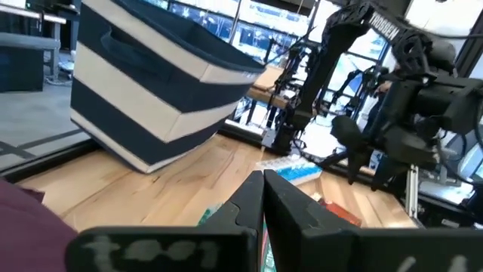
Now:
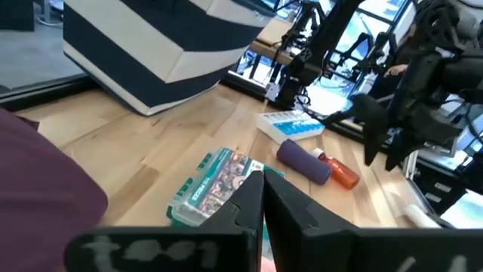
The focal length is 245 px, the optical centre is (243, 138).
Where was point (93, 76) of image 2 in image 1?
[97, 139]
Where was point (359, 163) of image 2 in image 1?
[361, 206]
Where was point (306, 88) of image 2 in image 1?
[301, 131]
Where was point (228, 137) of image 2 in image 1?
[227, 188]
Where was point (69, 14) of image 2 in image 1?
[76, 85]
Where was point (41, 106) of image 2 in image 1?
[46, 172]
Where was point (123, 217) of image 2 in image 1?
out of view
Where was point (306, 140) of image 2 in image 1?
[305, 185]
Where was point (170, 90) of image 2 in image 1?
[169, 147]
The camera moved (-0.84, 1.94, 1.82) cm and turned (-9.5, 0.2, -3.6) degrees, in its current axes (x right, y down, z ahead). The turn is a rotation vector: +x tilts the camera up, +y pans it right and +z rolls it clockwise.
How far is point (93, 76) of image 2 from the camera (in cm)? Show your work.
Match in image 1: (97, 139)
Lens distortion: small
Without the rotation = (97, 139) rotated by (9.5, -0.2, 3.6) degrees = (95, 89)
Parallax in y = 89 - 76 = 13 px
Pixels from centre = 89 - 138 = -49 px
Depth = (focal length · move down - pixels from centre · move ahead) / parallax = (245 · 1.94 - (-49) · 1.82) / 13 = (475.3 - (-89.18)) / 13 = 564.48 / 13 = 43.4 cm
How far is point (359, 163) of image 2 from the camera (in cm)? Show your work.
Match in image 1: (361, 206)
Lens distortion: small
Without the rotation = (361, 206) rotated by (9.5, -0.2, 3.6) degrees = (353, 171)
Parallax in y = 171 - 163 = 8 px, too small to triangulate
Estimated depth ≈ 64.0 cm
